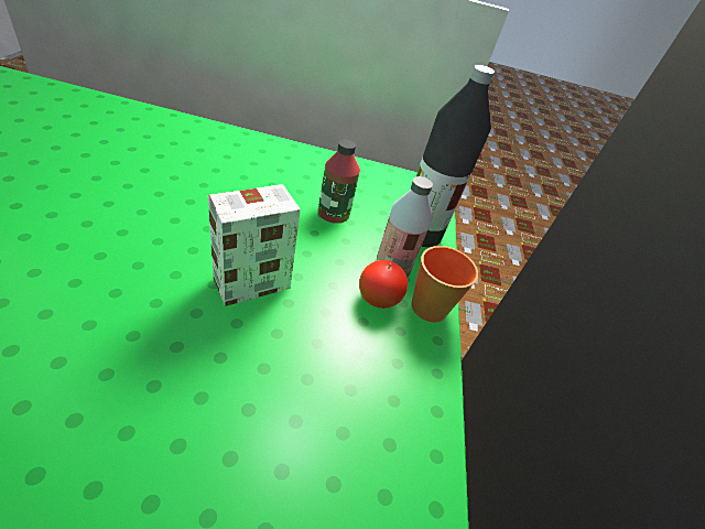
est. distance pixel (351,148) to the bottle located at (455,149) - 171 millimeters
deeper of the box located at (252,241) and pixel (201,256) - pixel (201,256)
farther object (pixel (368,515) | the bottle located at (455,149)) - the bottle located at (455,149)
distance the box located at (252,241) to pixel (356,261) - 227 millimeters
depth of pixel (335,223) - 777 millimeters
pixel (15,482) camera depth - 396 millimeters
nearest pick (pixel (310,166), pixel (351,148)) - pixel (351,148)
pixel (356,261) depth - 712 millimeters
